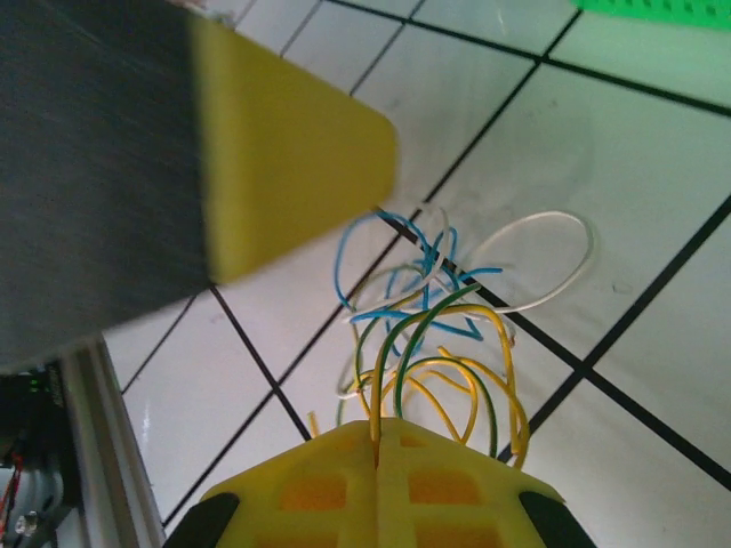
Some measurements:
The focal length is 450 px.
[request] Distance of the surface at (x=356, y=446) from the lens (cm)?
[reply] 7.8
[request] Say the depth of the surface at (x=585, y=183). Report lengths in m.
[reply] 0.173
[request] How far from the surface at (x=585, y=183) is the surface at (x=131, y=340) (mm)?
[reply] 296
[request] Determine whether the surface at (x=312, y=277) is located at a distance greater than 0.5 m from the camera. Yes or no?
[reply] No.
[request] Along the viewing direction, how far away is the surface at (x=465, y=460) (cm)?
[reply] 7.2
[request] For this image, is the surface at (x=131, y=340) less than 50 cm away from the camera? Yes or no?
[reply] Yes.
